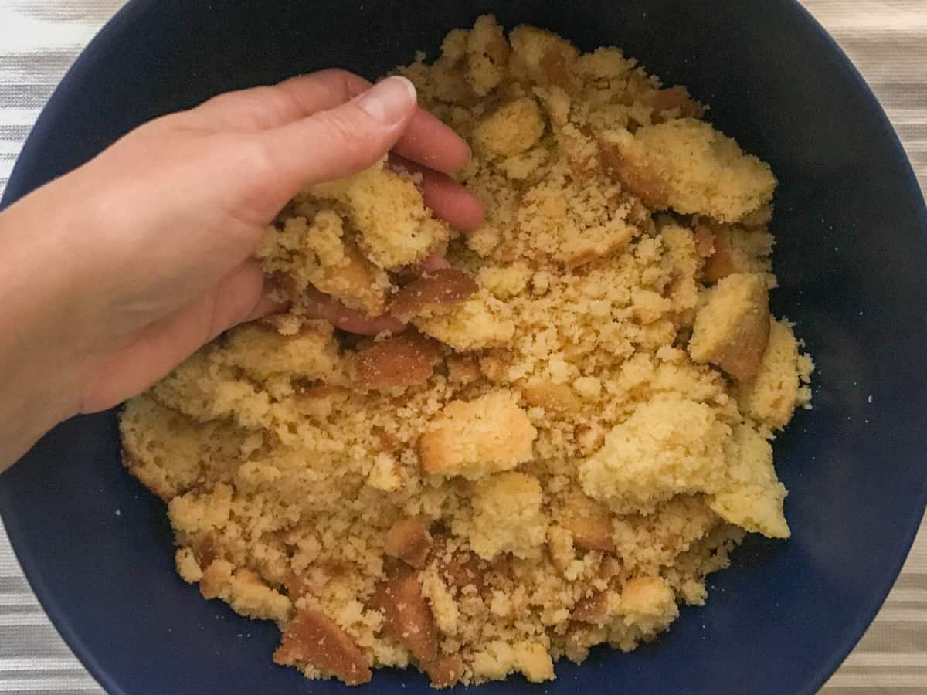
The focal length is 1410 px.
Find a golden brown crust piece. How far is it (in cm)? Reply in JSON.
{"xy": [733, 325], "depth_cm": 45.4}
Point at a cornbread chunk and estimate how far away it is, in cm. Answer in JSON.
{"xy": [690, 173], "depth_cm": 46.2}
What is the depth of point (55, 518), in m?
0.436
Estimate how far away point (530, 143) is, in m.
0.470
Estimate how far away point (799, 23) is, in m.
0.421
